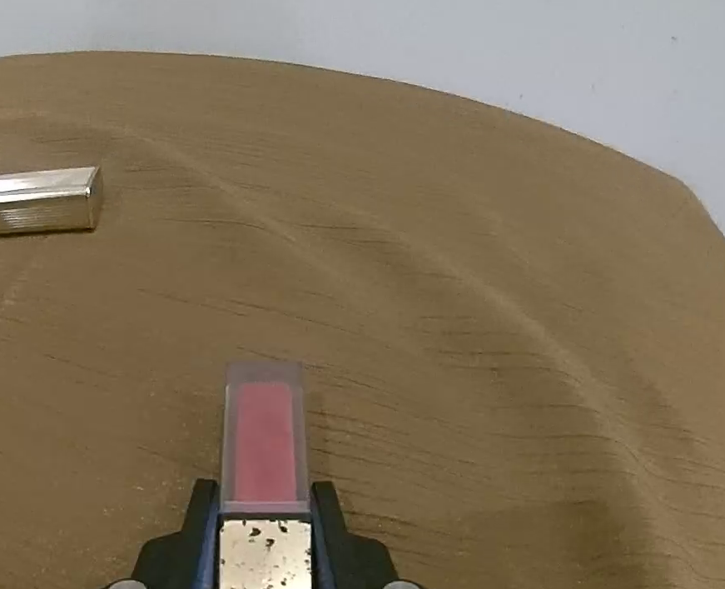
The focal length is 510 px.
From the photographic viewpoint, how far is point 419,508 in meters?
0.132

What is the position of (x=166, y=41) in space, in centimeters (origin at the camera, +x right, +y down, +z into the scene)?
(-14.9, -21.1, 36.9)

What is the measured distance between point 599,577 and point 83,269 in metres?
0.199

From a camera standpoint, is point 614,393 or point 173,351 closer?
point 173,351

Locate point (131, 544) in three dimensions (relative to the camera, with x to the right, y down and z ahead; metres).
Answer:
(-0.054, 0.059, 0.105)

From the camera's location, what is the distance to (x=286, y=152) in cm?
25.8

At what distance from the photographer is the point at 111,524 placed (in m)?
0.108

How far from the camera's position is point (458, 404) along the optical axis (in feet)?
0.526

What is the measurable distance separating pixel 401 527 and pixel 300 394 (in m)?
0.045

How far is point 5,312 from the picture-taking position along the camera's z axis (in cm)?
14.7

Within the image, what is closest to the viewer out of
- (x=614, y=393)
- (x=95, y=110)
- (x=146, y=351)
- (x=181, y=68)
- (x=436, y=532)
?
(x=436, y=532)

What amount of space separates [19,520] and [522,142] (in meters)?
0.351

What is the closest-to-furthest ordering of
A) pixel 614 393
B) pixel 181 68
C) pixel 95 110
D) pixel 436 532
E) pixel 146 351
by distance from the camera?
pixel 436 532 < pixel 146 351 < pixel 614 393 < pixel 95 110 < pixel 181 68

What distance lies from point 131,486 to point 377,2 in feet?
1.246

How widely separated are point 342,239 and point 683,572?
7.00 inches

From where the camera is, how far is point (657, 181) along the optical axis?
36.8 cm

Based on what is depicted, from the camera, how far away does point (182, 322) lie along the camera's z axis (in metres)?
0.161

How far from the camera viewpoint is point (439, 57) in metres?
0.396

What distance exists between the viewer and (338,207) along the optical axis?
0.227 metres

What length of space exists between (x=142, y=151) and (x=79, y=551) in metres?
0.197

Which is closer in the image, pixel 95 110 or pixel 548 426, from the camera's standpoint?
pixel 548 426

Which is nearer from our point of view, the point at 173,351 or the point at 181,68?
the point at 173,351

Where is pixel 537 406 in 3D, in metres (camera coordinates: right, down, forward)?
(0.059, 0.035, 0.165)
